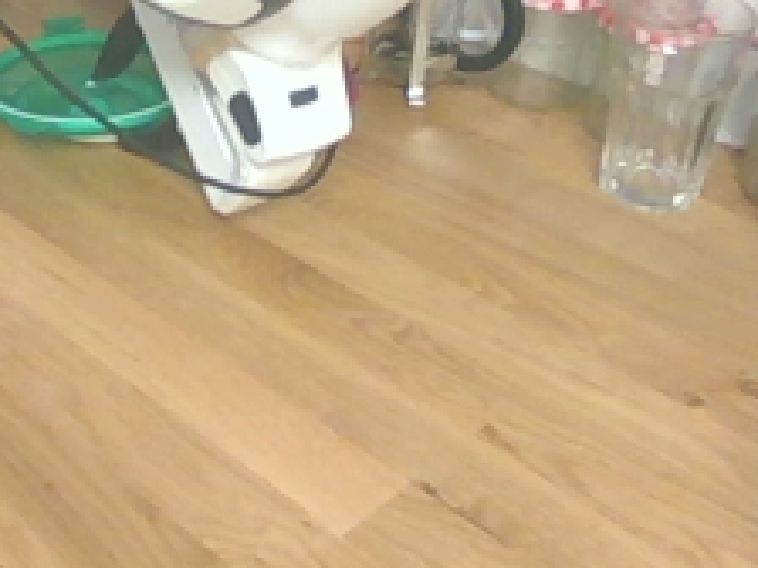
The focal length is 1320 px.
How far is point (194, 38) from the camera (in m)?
0.742
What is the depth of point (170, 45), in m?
0.811
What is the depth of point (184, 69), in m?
0.804
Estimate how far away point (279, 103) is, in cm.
73.8
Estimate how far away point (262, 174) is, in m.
0.761
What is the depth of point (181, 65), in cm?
80.7
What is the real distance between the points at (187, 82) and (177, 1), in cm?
15.4
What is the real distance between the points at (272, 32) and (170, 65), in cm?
12.8
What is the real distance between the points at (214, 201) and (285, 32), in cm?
15.0
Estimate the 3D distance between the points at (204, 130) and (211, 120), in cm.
1.1
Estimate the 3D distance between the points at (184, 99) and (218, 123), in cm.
3.2
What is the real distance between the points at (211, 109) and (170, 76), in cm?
4.2
